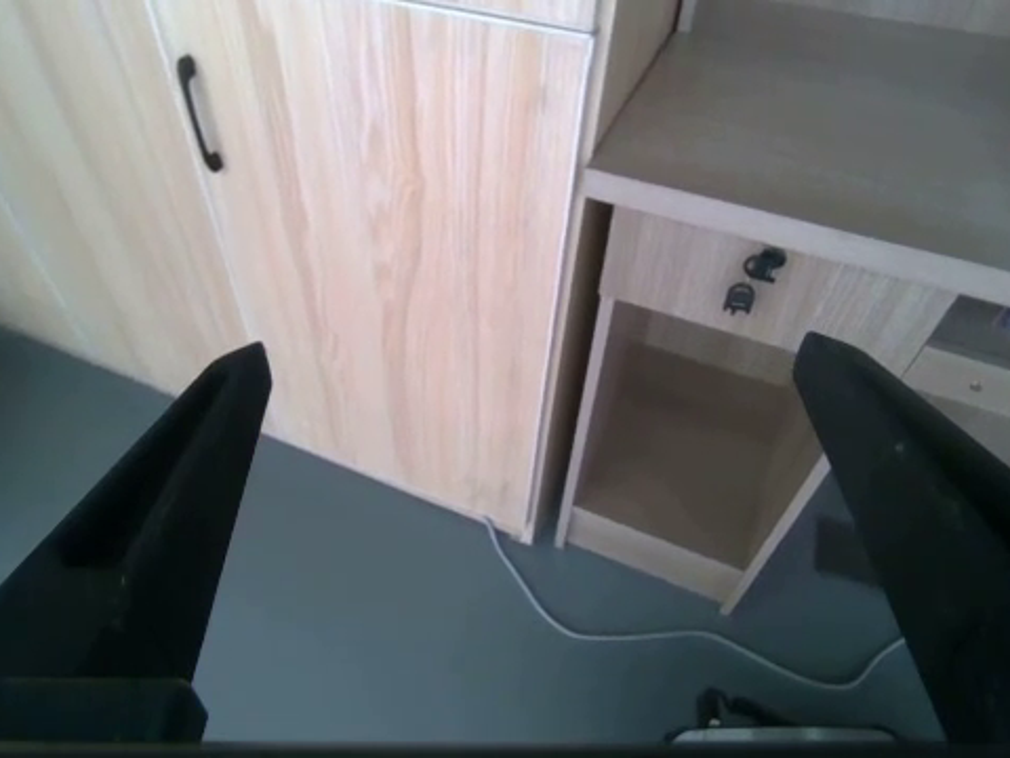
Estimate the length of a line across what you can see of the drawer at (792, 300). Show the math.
Actual span: about 29.0 cm
Edge pixels: (606, 253), (926, 335)
Span in pixels = sqrt((926 - 606)^2 + (335 - 253)^2) = 330 px
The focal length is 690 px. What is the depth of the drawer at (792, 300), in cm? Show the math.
Distance from the camera = focal length * actual span / span in pixels = 690 * 29.0 / 330 = 60.6 cm
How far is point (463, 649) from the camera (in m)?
1.081
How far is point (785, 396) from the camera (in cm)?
119.6
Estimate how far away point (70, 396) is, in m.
1.431
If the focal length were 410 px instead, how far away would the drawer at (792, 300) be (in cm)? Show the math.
Distance from the camera = focal length * actual span / span in pixels = 410 * 29.0 / 330 = 36.0 cm
